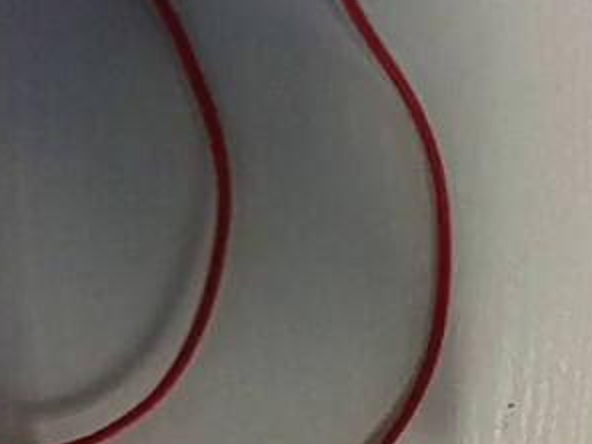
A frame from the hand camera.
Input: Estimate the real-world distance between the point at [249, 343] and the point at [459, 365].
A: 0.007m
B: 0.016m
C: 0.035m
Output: C
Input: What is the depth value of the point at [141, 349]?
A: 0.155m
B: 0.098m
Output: B
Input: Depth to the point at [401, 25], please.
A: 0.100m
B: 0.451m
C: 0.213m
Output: A
